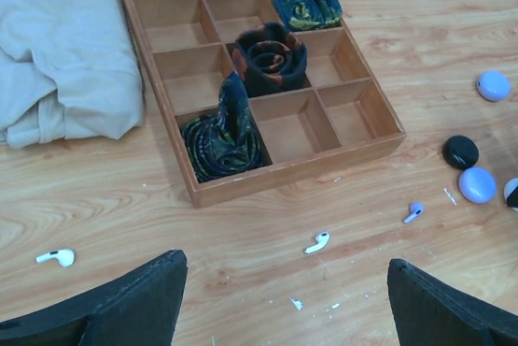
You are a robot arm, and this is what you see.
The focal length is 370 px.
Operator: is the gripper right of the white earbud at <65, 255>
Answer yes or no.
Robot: yes
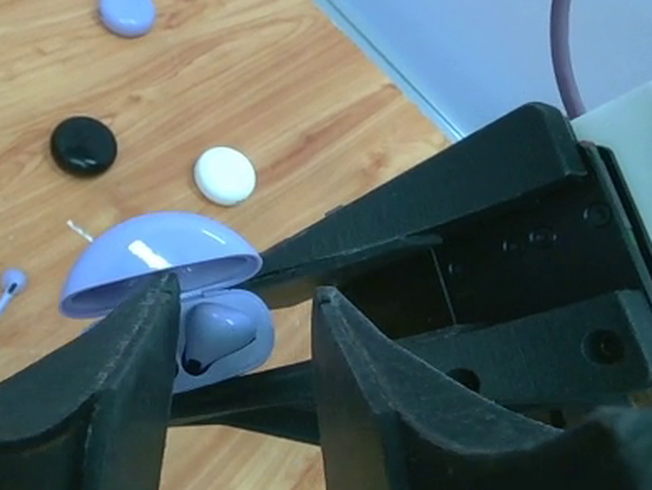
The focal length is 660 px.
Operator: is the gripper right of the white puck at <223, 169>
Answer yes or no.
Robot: yes
